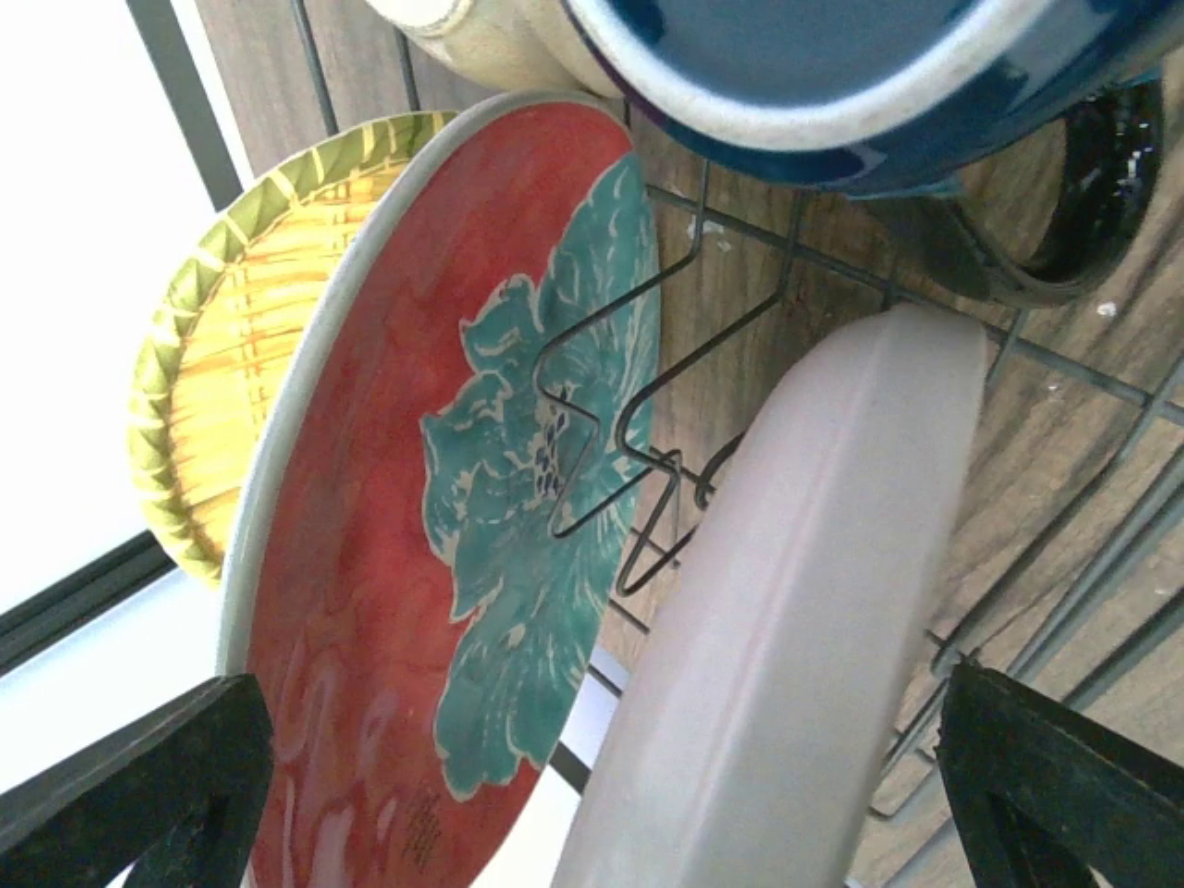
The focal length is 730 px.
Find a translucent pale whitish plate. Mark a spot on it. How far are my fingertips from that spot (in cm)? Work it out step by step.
Where the fingertips would meet: pixel (604, 714), depth ~ 9.5 cm
Translucent pale whitish plate: pixel (798, 629), depth ~ 8.3 cm
Forward = object depth - fingertip depth = 8.3 - 9.5 = -1.2 cm
Right of the fingertips ~ 2.2 cm
Down from the fingertips ~ -1.4 cm
Distance = sqrt(forward**2 + right**2 + down**2) = sqrt((-1.2)**2 + 2.2**2 + (-1.4)**2) = 2.9 cm
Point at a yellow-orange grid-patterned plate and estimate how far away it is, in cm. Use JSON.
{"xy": [213, 419], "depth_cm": 19.5}
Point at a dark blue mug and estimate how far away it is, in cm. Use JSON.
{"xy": [833, 74], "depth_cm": 7.3}
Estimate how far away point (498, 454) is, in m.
0.181
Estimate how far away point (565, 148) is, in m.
0.177
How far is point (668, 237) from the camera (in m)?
0.250
